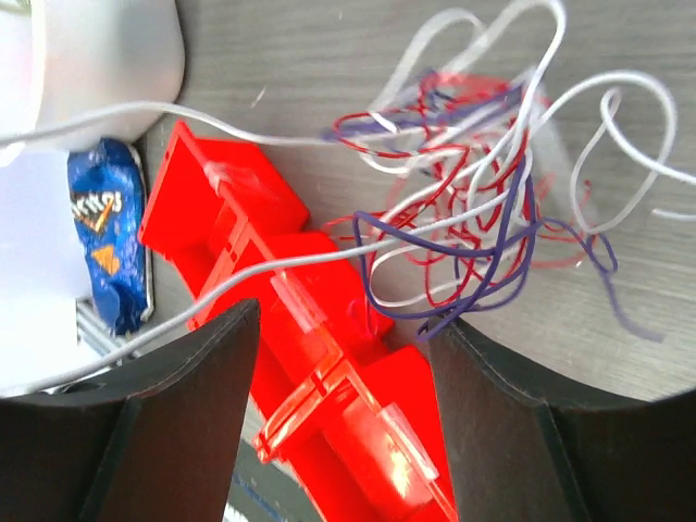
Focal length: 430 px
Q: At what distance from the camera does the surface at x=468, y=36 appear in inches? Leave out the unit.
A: 10.5
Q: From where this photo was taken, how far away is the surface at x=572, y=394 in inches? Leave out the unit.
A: 2.8
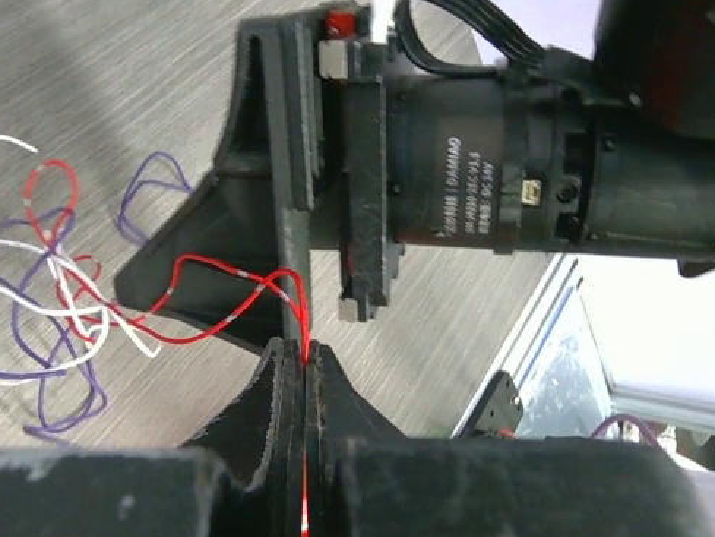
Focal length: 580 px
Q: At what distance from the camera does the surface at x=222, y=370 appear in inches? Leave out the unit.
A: 14.0
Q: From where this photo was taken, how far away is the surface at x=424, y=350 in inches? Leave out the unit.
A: 20.2
